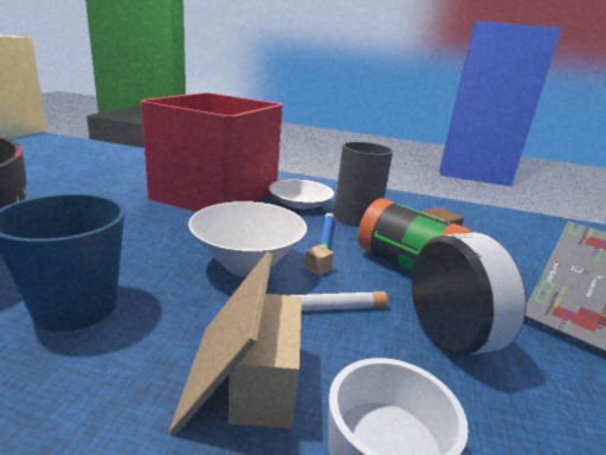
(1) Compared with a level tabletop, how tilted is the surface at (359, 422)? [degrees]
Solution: About 0 degrees.
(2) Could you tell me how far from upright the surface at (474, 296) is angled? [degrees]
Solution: About 0 degrees.
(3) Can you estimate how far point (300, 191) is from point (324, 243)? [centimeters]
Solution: About 16.5 centimetres.
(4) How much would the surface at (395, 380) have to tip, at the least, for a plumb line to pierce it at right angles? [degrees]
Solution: About 85 degrees.
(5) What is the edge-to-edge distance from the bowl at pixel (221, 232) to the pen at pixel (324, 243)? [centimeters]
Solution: About 4.3 centimetres.
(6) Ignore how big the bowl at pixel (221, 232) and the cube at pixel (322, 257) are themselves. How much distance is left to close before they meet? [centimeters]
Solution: About 1.6 centimetres.
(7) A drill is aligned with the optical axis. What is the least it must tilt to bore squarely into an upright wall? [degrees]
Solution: About 24 degrees.
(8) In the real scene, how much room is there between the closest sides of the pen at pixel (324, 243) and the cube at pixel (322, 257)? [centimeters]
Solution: About 1.0 centimetres.
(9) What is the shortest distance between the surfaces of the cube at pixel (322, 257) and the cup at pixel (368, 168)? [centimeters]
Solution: About 10.3 centimetres.
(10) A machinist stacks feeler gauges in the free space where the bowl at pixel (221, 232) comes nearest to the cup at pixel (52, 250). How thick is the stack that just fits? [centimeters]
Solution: About 5.5 centimetres.
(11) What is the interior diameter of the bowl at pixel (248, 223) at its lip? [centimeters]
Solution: About 10.1 centimetres.
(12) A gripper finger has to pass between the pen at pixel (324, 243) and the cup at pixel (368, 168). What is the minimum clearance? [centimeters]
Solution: About 0.6 centimetres.
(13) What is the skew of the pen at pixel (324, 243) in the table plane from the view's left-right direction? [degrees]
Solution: About 83 degrees.
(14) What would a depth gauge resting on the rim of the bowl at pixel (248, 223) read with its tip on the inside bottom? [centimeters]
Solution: About 3.7 centimetres.
